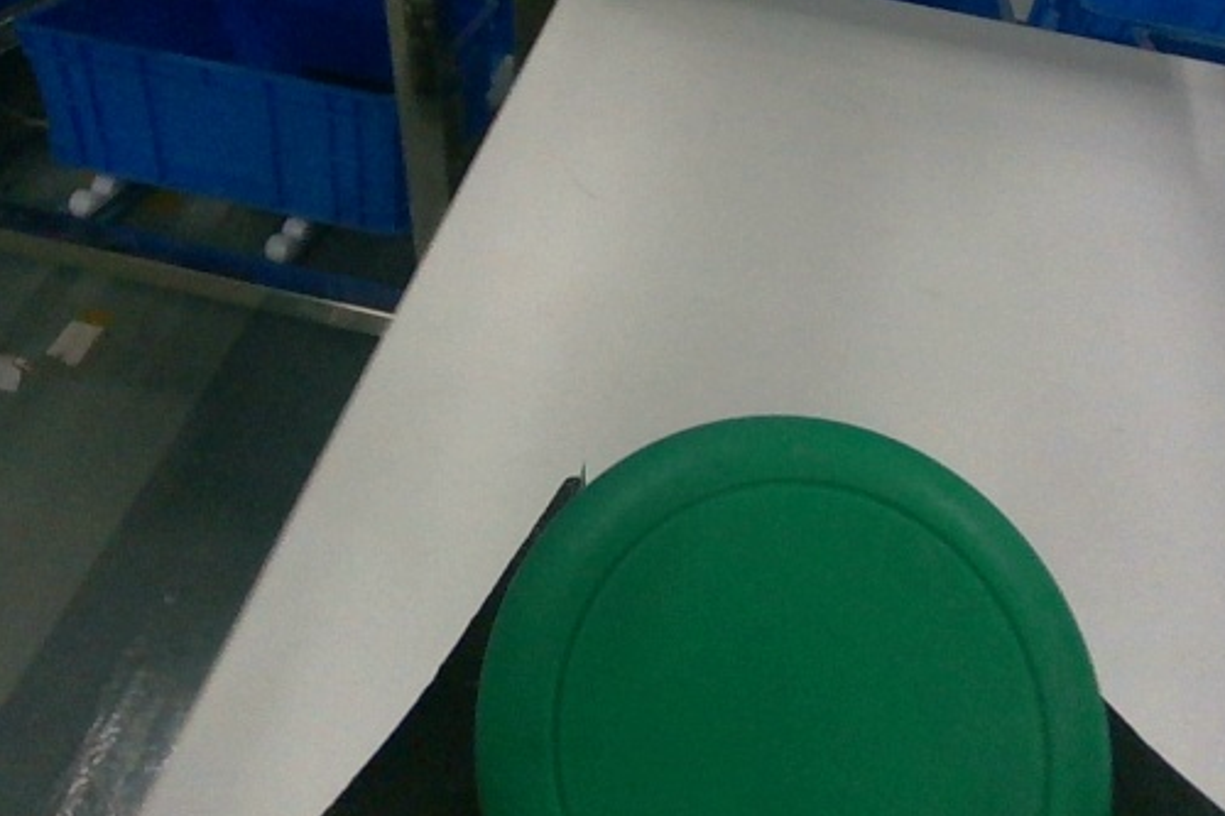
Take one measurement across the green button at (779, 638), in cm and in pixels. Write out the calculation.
Real span ≈ 3.9 cm
Edges: (491, 638), (1081, 638)
Span in pixels = 1081 - 491 = 590 px
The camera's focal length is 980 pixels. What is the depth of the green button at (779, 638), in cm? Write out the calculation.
Depth = focal length * real span / span in pixels = 980 * 3.9 / 590 = 6.5 cm
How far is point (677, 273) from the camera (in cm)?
40.0
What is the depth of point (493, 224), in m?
0.410
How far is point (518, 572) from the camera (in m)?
0.068
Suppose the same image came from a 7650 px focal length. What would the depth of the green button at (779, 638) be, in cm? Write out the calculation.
Depth = focal length * real span / span in pixels = 7650 * 3.9 / 590 = 50.6 cm
